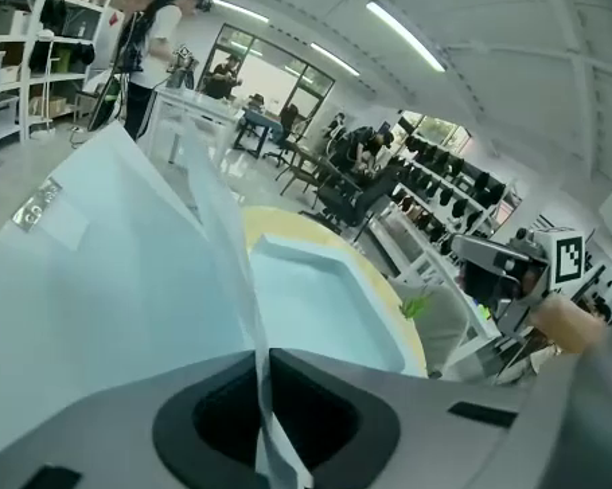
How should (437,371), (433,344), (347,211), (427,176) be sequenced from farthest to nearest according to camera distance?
(427,176) → (347,211) → (433,344) → (437,371)

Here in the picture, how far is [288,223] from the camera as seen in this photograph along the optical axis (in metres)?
0.566

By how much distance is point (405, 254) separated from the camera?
351.7 cm

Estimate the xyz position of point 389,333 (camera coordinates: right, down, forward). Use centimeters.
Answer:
(14.9, 15.2, 33.5)

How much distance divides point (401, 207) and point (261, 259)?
3200 millimetres

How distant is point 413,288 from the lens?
0.929 meters

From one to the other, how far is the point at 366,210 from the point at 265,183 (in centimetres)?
138.1

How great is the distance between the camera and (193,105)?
1006 mm

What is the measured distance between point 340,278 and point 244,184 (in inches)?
86.96

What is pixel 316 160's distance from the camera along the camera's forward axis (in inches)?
96.59

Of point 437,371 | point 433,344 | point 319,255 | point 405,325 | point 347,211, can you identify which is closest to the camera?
point 319,255

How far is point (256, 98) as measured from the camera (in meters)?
4.233

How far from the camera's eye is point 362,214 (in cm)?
229.7

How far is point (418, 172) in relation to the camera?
2966 mm

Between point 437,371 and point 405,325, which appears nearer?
point 405,325

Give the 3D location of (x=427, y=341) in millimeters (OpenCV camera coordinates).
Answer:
(542, 411, 802)

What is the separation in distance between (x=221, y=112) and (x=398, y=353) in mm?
1478

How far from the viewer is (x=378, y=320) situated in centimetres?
35.2

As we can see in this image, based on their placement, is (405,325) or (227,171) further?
(227,171)

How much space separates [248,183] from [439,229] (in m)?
2.436

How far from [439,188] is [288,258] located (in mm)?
3054

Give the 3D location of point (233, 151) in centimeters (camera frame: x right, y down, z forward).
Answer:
(-113.0, -155.0, 300.7)
